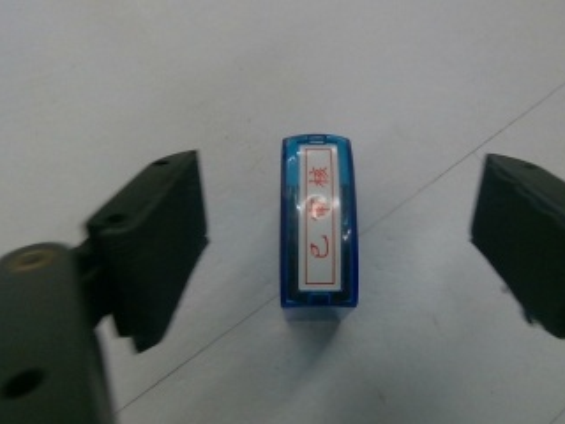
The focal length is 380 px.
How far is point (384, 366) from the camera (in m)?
0.136
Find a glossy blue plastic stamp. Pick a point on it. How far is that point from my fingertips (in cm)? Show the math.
Where the fingertips would meet: pixel (331, 195), depth: about 10.8 cm
Glossy blue plastic stamp: pixel (318, 184), depth: about 9.6 cm
Forward = object depth - fingertip depth = 9.6 - 10.8 = -1.2 cm
Right of the fingertips: about -0.4 cm
Down from the fingertips: about -0.2 cm
Distance = sqrt(forward^2 + right^2 + down^2) = sqrt((-1.2)^2 + (-0.4)^2 + (-0.2)^2) = 1.3 cm
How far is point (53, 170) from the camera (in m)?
0.157
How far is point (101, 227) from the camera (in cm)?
7.1
